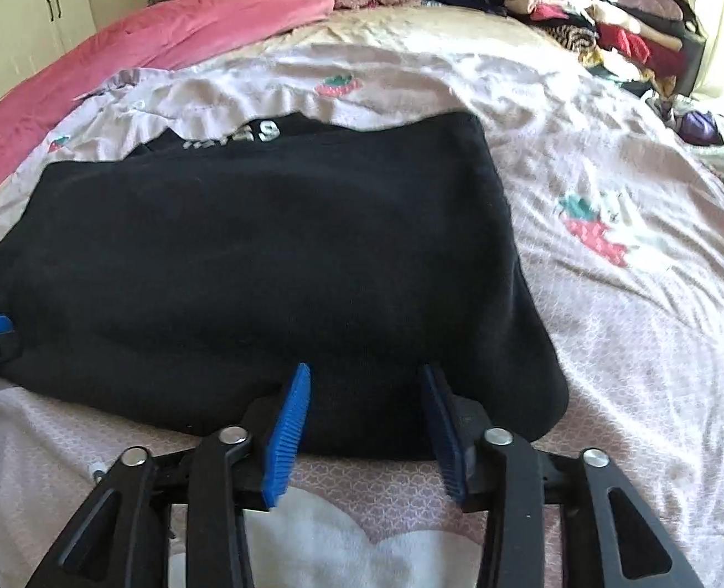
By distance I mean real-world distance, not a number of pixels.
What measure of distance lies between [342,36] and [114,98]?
1.768 feet

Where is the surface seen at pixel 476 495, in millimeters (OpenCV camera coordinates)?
(25, 44, 62)

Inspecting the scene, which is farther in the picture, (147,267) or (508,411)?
(147,267)

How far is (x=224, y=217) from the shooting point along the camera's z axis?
0.556 feet

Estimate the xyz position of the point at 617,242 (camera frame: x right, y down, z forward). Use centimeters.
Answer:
(17.6, -3.4, 18.4)

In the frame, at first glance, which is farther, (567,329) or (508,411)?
(567,329)

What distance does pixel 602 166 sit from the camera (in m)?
0.229

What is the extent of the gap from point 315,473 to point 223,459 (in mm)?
56

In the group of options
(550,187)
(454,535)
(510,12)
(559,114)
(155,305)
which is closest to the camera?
(454,535)

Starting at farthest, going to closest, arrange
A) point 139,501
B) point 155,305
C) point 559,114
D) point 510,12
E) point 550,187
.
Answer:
point 510,12 → point 559,114 → point 550,187 → point 155,305 → point 139,501

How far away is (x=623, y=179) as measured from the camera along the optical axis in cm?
22.3

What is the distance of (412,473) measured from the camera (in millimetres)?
112

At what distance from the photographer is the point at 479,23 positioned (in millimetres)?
803

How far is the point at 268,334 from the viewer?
130mm

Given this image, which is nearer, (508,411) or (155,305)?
(508,411)

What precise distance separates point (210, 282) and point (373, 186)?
9.8cm

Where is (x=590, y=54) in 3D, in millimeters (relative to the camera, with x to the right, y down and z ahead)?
(945, -983, 894)

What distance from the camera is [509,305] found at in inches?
5.13

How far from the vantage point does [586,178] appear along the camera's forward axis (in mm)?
219

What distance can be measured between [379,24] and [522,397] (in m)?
0.998

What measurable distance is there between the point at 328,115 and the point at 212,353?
0.245 metres

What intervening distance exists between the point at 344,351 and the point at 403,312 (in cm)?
2.8

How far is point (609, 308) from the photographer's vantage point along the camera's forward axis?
0.476ft
